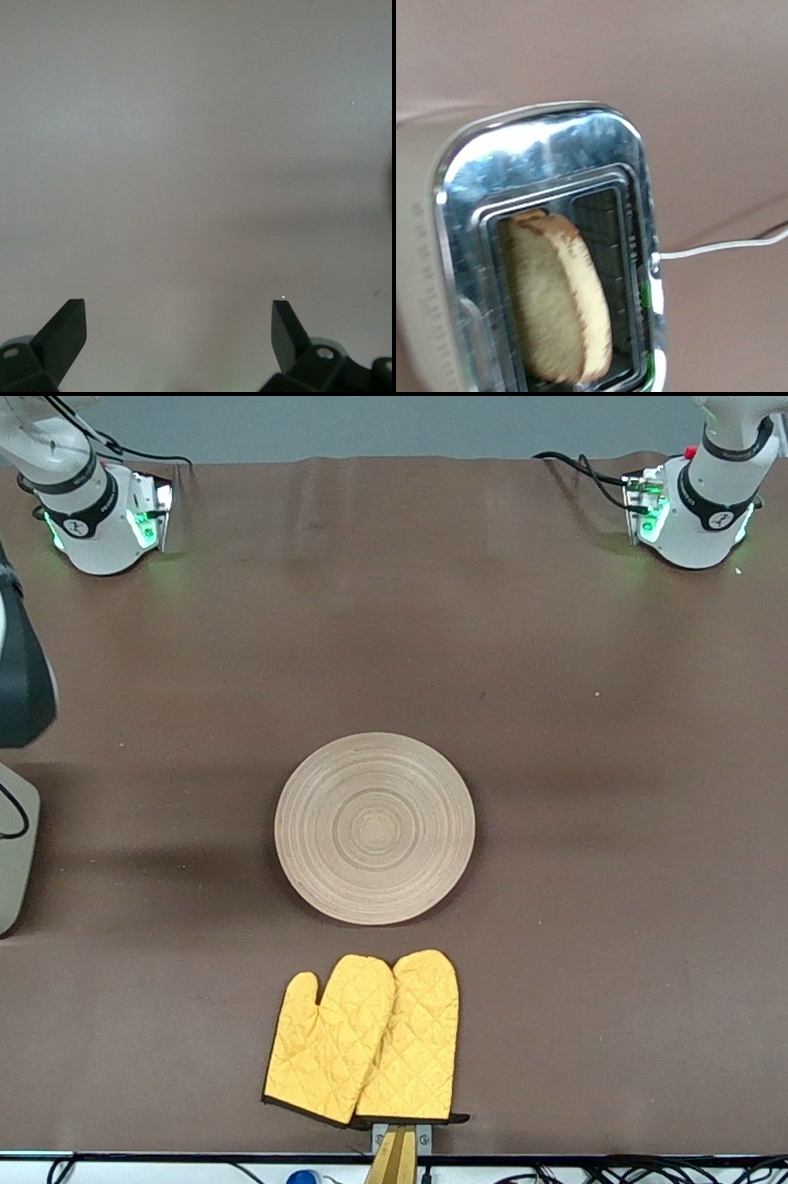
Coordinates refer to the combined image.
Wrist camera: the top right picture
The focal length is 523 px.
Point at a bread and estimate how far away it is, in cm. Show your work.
Pixel: (554, 295)
Edge pixels: (536, 209), (578, 385)
Apparent span = sqrt((578 - 536)^2 + (385 - 209)^2) = 181 px
Real span ≈ 10.5 cm
Depth = focal length * real span / apparent span = 523 * 10.5 / 181 = 30.3 cm
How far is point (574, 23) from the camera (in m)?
0.503
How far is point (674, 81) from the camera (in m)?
0.579
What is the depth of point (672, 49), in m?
0.570
